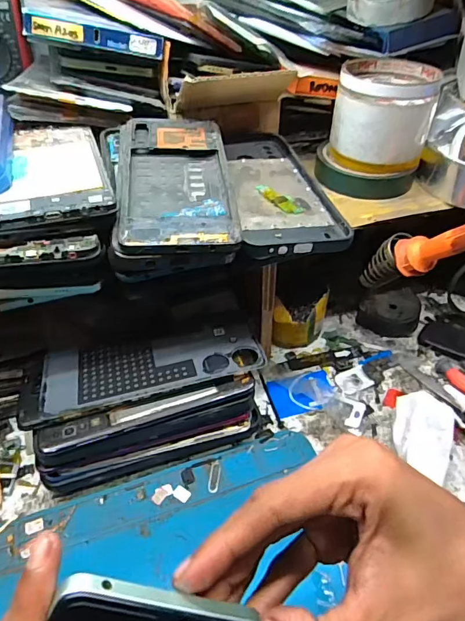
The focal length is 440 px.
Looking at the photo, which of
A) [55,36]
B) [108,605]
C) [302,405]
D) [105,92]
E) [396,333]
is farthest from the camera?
[396,333]

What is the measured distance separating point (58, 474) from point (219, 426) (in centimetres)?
12.1

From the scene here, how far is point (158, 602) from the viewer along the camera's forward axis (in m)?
0.15

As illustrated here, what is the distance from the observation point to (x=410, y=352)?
1.484ft

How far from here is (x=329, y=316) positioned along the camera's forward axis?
1.625 feet

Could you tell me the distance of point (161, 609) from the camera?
151 mm

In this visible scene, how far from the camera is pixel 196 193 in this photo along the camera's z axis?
30.0 centimetres

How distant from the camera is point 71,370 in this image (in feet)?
1.10

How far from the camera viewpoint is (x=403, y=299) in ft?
1.57

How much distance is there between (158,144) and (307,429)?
263mm

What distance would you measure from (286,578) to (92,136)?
318mm

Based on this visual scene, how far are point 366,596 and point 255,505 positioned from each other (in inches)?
1.91

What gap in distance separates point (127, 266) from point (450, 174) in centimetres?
30.1

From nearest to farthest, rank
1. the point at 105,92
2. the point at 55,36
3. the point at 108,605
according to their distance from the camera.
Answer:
1. the point at 108,605
2. the point at 55,36
3. the point at 105,92

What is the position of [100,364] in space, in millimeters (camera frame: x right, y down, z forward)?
(-102, 41, 340)

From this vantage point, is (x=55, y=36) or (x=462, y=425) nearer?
(x=55, y=36)

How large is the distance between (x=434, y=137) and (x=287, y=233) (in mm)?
203

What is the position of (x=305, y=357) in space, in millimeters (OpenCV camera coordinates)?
(74, 48, 445)

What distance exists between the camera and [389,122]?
362mm

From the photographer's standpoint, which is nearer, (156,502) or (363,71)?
(156,502)

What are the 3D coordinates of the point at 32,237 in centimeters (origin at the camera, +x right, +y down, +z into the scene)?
(-11.4, -4.2, 25.1)

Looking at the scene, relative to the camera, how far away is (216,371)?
32.5 centimetres

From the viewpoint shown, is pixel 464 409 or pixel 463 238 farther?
pixel 464 409
